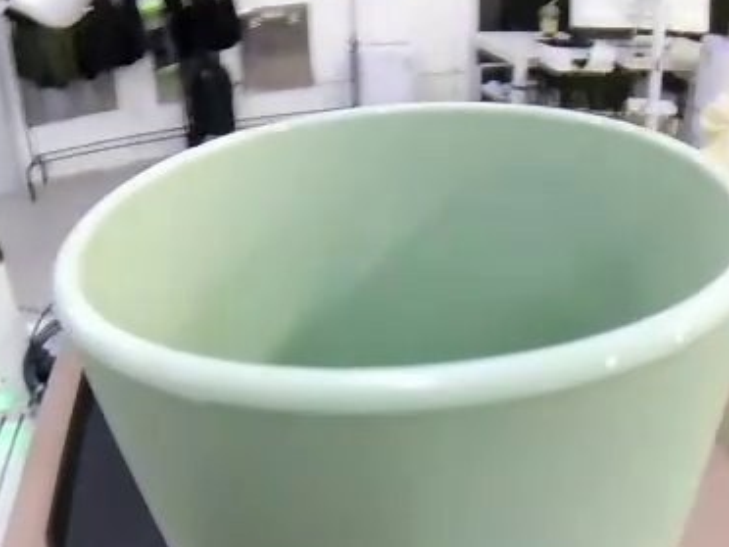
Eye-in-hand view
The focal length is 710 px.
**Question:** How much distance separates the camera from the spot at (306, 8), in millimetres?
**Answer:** 4062 mm

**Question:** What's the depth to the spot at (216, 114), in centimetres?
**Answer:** 401.0 cm

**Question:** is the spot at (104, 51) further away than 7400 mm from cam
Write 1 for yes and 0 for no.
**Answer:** 0

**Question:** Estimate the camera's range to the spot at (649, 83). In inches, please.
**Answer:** 114.8 in

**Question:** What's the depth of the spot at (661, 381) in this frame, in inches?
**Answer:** 2.4 in

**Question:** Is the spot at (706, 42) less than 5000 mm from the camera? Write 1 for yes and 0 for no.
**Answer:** 1

